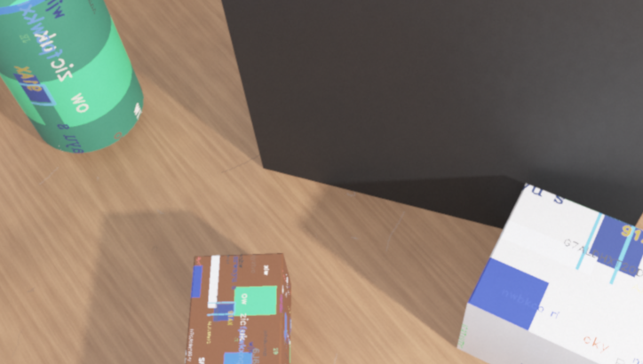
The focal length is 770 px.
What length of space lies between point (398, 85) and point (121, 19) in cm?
25.4

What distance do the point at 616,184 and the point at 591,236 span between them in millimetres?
27

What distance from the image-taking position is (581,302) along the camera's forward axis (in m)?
0.33

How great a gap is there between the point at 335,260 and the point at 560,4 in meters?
0.19

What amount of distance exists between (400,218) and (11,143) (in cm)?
24.3

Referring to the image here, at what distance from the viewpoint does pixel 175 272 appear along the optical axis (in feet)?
1.38

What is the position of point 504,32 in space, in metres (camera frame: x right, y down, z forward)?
(0.070, -0.057, 0.296)

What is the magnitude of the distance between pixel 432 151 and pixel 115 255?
18.4 centimetres

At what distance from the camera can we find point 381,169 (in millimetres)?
408

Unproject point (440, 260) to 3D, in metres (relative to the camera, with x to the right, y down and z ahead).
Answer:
(0.063, 0.042, 0.412)

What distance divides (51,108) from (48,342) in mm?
125

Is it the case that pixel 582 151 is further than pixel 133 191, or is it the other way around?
pixel 133 191

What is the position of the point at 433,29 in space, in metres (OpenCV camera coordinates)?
(0.045, -0.060, 0.308)

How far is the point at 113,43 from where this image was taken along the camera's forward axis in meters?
0.42

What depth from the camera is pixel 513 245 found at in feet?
1.14

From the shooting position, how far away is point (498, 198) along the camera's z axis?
0.40m

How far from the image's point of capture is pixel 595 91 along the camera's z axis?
0.31 m

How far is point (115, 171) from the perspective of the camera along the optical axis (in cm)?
45.7

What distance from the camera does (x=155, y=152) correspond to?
1.516 feet
